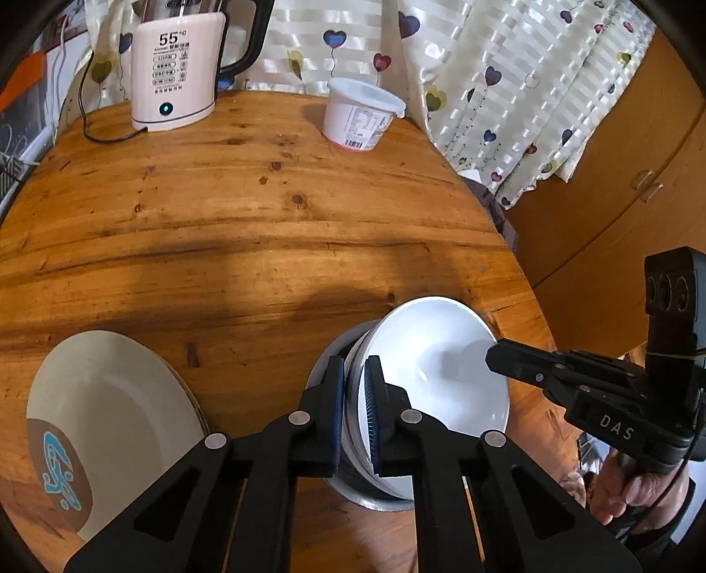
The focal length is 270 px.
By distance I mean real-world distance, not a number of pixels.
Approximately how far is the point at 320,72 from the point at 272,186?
388 mm

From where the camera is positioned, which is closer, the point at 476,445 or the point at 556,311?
the point at 476,445

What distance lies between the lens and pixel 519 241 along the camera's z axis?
92.3 cm

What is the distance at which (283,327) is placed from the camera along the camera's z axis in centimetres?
20.1

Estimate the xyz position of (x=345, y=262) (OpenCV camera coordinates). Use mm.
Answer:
(-5, -31, 250)

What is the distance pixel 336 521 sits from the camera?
5.47 inches

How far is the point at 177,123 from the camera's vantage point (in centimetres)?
27.0

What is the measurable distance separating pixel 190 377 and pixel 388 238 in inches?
9.14

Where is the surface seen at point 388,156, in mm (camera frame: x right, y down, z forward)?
(60, -222, 390)

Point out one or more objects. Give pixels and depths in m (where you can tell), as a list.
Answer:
- tub (360, 116): 0.306 m
- stacked bowls (349, 423): 0.110 m
- table (247, 238): 0.228 m
- white bowl (435, 375): 0.165 m
- kettle (177, 75)
- plates (110, 410)

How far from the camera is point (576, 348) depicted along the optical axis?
731mm

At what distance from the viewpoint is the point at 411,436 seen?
0.071 m

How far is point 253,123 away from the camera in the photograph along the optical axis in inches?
12.93

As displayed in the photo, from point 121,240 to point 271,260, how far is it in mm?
153

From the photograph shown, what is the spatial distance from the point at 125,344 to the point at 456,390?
0.213 m

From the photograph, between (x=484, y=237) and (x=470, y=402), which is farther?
(x=484, y=237)

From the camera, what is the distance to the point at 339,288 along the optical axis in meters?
0.234

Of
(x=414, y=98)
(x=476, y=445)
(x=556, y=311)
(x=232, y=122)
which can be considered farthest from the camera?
(x=556, y=311)
